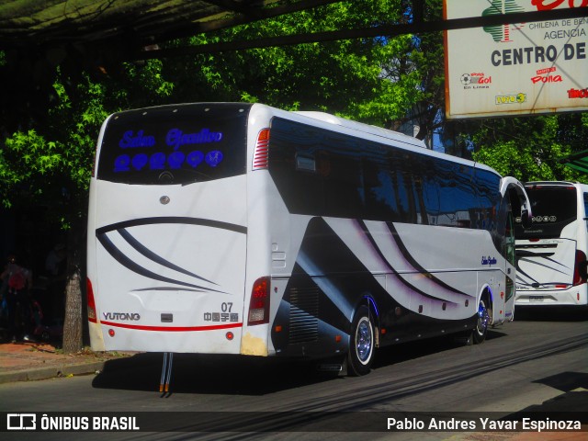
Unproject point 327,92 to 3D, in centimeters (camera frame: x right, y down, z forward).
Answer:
(78, -297, 2094)

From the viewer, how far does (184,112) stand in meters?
11.6

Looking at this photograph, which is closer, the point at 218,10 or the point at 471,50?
the point at 218,10

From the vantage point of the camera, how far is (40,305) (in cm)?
2005

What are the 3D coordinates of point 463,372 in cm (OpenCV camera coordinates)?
(256, 229, 1361)

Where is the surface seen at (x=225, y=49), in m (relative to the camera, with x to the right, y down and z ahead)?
(-0.55, -1.39, 7.31)

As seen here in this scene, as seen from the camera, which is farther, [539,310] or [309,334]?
[539,310]

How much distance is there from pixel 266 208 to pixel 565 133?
1007 inches

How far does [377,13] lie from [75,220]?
10.2 meters

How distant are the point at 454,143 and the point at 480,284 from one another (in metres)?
17.0

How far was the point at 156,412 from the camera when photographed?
1007 cm

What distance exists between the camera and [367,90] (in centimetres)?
2203

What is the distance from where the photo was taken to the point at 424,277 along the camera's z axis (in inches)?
618

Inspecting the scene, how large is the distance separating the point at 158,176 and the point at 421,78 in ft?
64.1

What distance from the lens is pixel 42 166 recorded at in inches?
557

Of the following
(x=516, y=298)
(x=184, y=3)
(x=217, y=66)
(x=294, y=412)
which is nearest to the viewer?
(x=184, y=3)

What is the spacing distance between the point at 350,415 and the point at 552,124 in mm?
24131

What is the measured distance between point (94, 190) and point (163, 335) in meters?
2.21

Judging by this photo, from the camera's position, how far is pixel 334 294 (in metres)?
12.6

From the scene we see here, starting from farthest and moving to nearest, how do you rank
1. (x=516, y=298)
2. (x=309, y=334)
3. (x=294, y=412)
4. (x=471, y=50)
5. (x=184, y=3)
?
(x=516, y=298)
(x=471, y=50)
(x=309, y=334)
(x=294, y=412)
(x=184, y=3)

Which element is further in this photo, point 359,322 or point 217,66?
point 217,66

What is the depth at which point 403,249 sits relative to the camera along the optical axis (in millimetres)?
14891

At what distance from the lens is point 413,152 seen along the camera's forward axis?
51.5 feet
